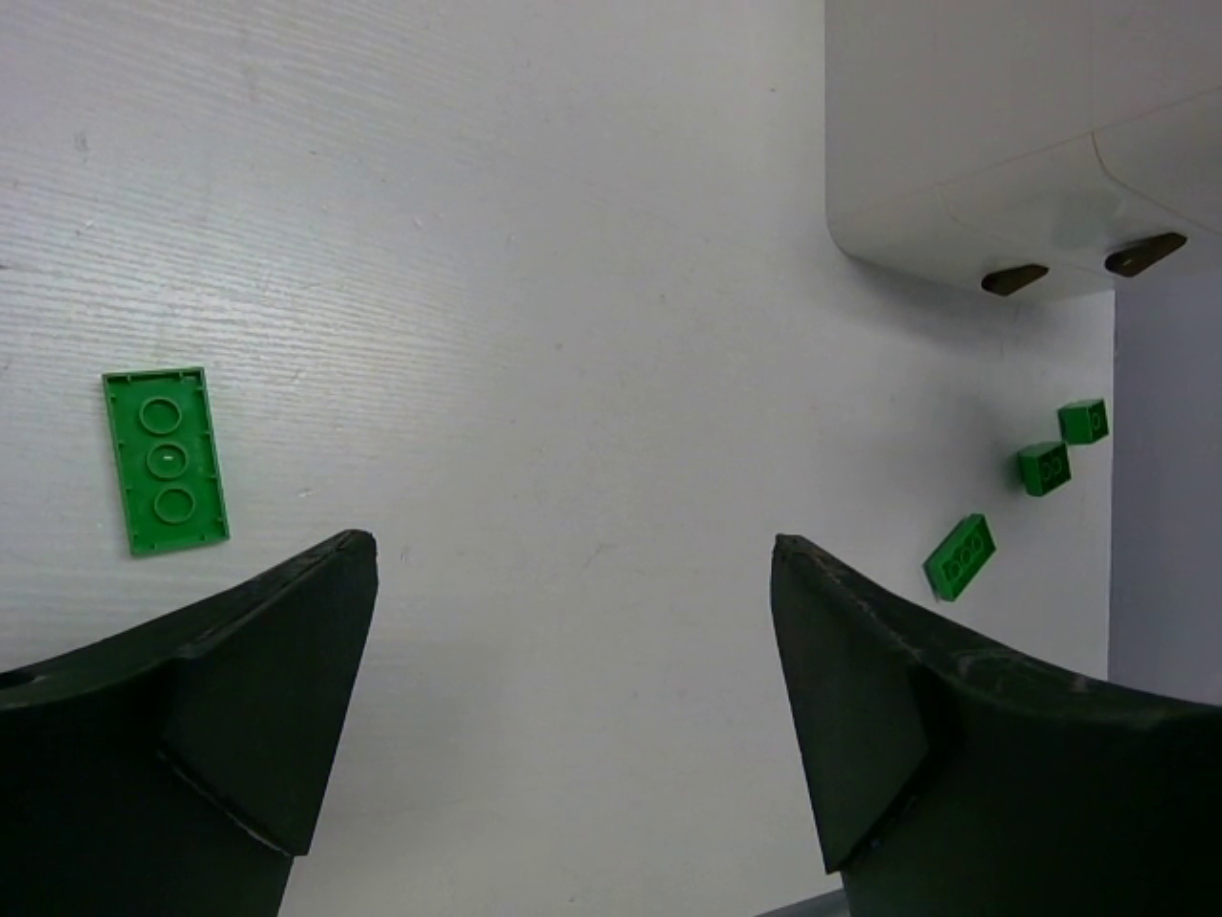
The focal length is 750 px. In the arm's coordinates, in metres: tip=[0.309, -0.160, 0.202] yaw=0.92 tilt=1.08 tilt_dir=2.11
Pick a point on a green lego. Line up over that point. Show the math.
Green lego: at (159, 411)
Going straight down, the gripper lands at: (322, 535)
Offset right in the image ≈ -0.060 m
Offset up in the image ≈ 0.045 m
Image right, in the arm's axes = (cos(yaw), sin(yaw)) = (cos(0.92), sin(0.92)) = (0.606, 0.796)
Image up, in the arm's axes = (-sin(yaw), cos(yaw)) = (-0.796, 0.606)
Move = offset right × image right + offset up × image up = -0.060 × (0.606, 0.796) + 0.045 × (-0.796, 0.606) = (-0.072, -0.020) m
New position = tip + move = (0.309, -0.160) + (-0.072, -0.020) = (0.237, -0.180) m
Distance to move = √((-0.072)² + (-0.020)²) = 0.075 m
Lined up already (within 0.02 m)? 0.075 ≥ 0.02, so no
